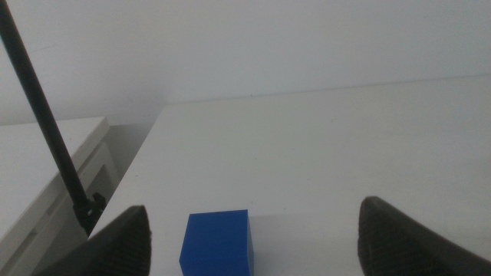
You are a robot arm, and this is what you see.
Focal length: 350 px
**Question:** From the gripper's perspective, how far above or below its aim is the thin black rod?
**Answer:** up: 4.0 cm

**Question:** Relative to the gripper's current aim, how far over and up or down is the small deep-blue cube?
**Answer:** left: 2.5 cm, down: 10.2 cm

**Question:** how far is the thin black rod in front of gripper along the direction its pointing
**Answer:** 29.1 cm

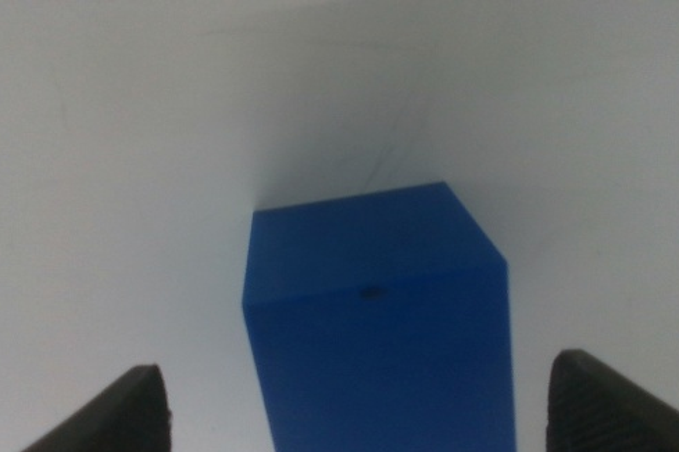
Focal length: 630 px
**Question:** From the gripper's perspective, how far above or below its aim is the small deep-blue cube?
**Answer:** up: 2.1 cm

